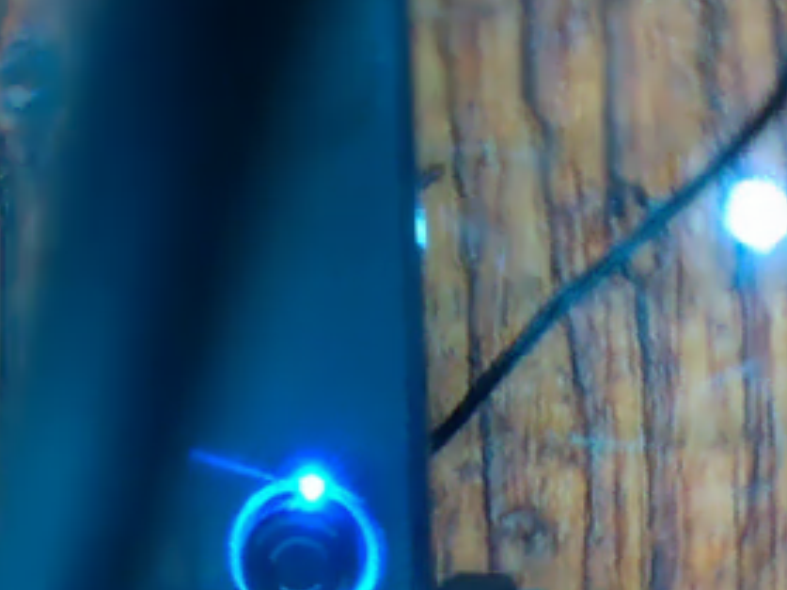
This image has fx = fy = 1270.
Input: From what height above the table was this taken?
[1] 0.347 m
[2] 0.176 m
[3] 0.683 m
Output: 1
